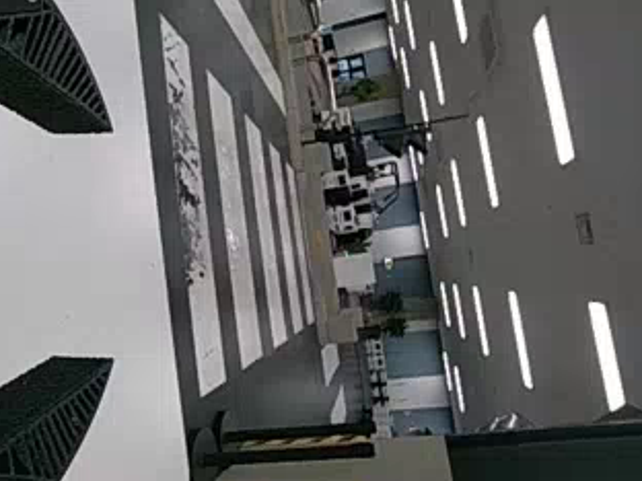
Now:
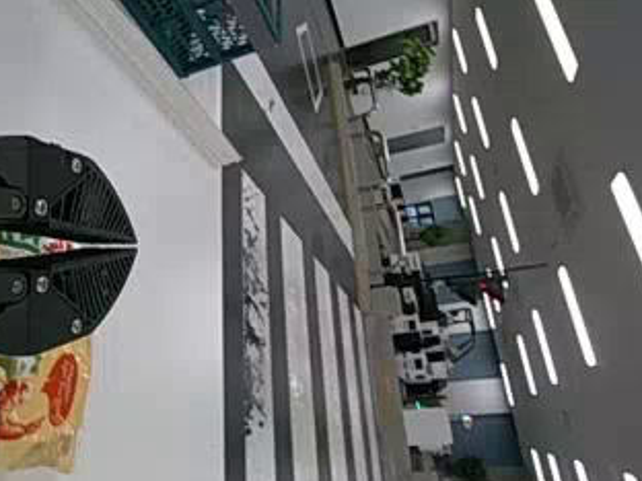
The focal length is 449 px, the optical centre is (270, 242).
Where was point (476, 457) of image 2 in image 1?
[394, 292]
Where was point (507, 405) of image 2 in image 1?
[423, 248]
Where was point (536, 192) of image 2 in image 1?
[464, 40]
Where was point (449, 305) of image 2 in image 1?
[377, 159]
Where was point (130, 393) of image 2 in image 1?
[67, 216]
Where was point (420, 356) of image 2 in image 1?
[349, 209]
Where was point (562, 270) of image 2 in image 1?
[480, 120]
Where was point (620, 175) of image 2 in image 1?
[543, 19]
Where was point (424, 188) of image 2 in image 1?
[357, 38]
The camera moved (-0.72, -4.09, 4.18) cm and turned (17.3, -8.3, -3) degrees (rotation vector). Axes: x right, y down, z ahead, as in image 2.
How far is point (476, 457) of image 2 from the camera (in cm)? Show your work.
In image 1: (394, 292)
Lens distortion: small
Corrected for the turn = (394, 292) rotated by (-17.3, 8.3, 3) degrees = (476, 456)
Shift in y = 456 - 457 = -1 px, too small to triangulate
Estimated depth ≈ 1132.7 cm
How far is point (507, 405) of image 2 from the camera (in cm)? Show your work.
In image 1: (423, 248)
Lens distortion: small
Corrected for the turn = (423, 248) rotated by (-17.3, 8.3, 3) degrees = (507, 405)
Shift in x = 507 - 507 = 0 px, too small to triangulate
Estimated depth ≈ 1147.9 cm
